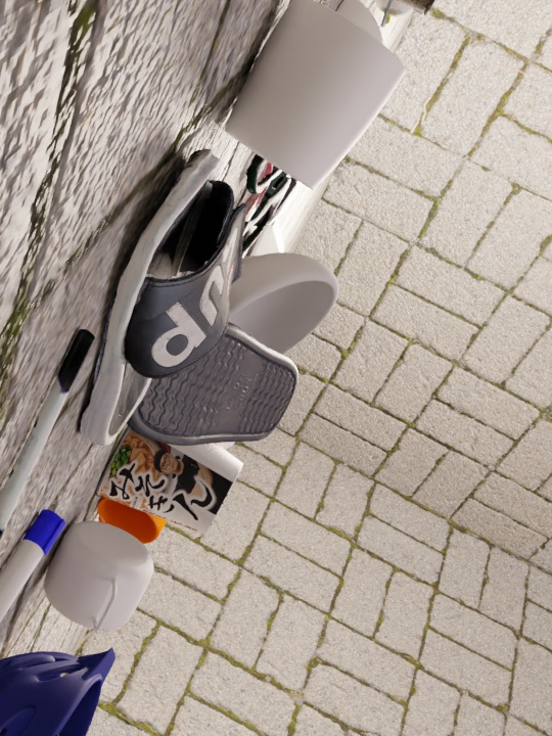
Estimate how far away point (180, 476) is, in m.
0.94
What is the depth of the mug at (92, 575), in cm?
88.9
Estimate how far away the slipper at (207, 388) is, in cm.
82.9
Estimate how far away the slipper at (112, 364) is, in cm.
58.1
